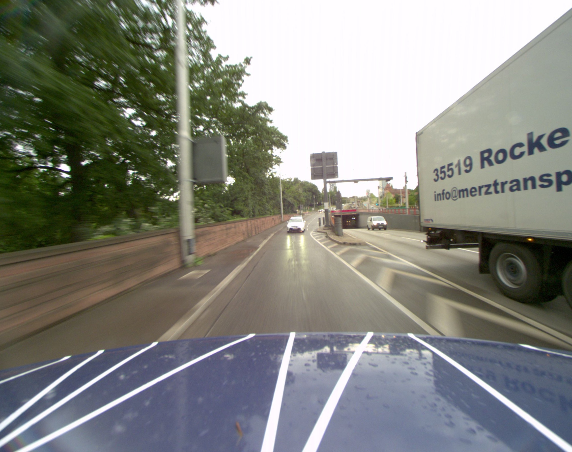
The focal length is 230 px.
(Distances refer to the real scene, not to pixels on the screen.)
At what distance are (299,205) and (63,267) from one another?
242 ft

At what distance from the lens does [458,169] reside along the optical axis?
16.2ft

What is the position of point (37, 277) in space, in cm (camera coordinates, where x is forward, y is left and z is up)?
(328, 339, -70)

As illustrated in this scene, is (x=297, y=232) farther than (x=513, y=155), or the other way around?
(x=297, y=232)

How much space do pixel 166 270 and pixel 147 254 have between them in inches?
33.5

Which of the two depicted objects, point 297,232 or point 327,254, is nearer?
point 327,254

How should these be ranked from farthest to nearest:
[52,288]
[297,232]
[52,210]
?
[297,232] > [52,210] > [52,288]

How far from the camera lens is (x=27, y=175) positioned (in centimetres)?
2091

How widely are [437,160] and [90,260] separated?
7747mm

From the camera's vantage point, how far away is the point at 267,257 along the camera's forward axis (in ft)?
32.3

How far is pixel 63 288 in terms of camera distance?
11.7 feet

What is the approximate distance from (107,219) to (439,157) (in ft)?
59.0

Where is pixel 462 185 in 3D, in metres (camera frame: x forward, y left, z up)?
(4.80, -3.81, 0.88)

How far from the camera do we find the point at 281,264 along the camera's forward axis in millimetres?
8358

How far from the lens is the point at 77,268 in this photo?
12.6 ft

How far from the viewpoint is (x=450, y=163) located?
17.0 feet

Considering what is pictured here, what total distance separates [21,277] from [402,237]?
59.1 ft

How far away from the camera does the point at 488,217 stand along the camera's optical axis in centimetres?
416

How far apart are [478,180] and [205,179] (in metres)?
7.03

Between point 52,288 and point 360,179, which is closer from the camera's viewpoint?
point 52,288

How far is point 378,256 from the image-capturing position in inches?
356

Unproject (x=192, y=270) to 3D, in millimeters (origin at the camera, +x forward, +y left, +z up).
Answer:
(7290, 2907, -1374)

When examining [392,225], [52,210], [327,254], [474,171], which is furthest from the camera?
[392,225]
